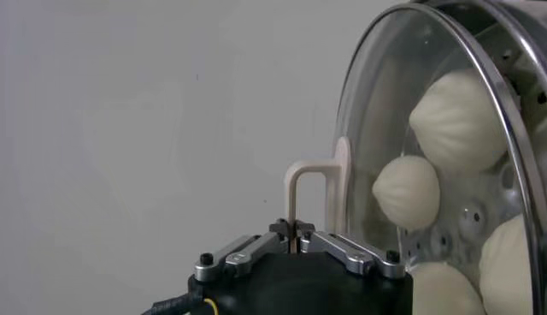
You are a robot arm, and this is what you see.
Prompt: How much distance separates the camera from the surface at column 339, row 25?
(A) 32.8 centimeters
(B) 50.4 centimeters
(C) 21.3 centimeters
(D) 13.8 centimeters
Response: B

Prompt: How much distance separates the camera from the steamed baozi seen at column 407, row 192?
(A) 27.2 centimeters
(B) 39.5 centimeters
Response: A

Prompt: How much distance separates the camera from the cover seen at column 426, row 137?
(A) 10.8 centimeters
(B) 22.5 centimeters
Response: B

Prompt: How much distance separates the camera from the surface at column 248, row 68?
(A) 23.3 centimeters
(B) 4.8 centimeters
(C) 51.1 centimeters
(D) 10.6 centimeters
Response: C

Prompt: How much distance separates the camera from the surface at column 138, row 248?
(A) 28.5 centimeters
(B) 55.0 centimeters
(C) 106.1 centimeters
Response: B

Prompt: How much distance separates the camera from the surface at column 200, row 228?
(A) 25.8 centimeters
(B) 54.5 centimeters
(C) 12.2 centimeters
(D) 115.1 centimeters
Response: B

